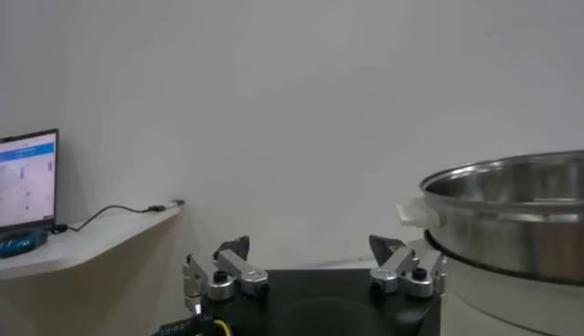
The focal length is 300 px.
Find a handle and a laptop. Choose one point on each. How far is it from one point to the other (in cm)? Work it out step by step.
Handle: at (416, 215), depth: about 37.7 cm
Laptop: at (27, 151), depth: about 72.6 cm
Difference across the image: about 81.4 cm
Depth difference = 72.6 - 37.7 = 34.9 cm
Total distance = sqrt(difference across the image^2 + depth difference^2) = sqrt(81.4^2 + 34.9^2) = 88.6 cm
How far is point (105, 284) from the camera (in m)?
0.783
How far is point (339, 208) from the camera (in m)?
0.719
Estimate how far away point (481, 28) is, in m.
0.650
